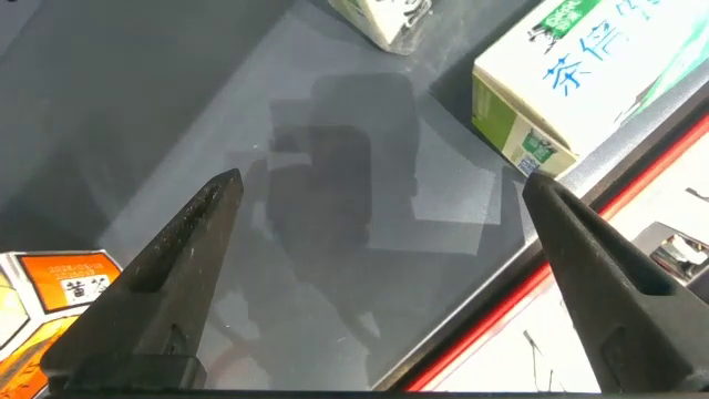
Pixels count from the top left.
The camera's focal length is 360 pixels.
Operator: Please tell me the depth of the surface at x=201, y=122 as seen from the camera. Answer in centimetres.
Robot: Around 18 centimetres.
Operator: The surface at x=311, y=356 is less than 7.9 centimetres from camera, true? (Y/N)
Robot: N
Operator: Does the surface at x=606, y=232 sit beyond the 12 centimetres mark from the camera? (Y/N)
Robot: N
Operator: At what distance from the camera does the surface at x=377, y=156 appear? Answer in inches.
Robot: The camera is 6 inches from the surface at x=377, y=156.
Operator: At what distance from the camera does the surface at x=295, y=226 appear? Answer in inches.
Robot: That's 7 inches.
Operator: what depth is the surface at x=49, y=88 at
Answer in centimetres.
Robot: Estimated at 21 centimetres.
